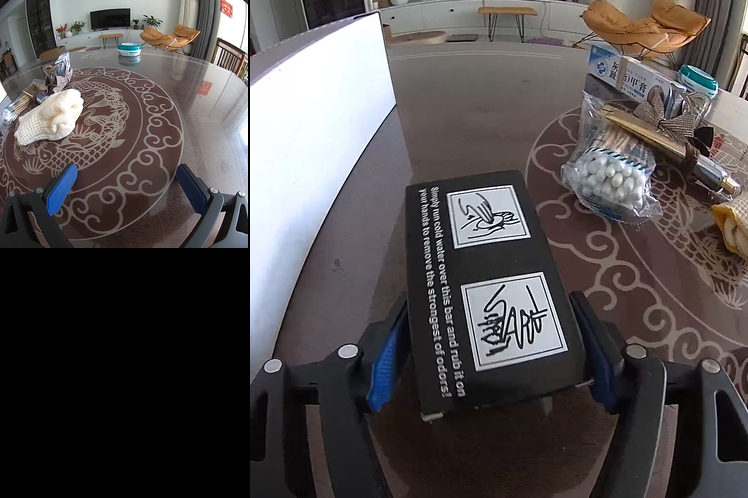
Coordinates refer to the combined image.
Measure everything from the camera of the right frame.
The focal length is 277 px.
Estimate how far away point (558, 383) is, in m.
0.07
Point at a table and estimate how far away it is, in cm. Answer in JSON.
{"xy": [461, 126], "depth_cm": 22.0}
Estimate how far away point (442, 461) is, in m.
0.08
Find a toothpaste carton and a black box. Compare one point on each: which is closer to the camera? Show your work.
Toothpaste carton: pixel (626, 79), depth: about 24.8 cm
Black box: pixel (485, 274), depth: about 10.0 cm
Compare the depths: 10.0 < 24.8
Answer: black box
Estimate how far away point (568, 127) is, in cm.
21.9
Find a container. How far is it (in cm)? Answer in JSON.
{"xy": [259, 166], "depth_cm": 9.7}
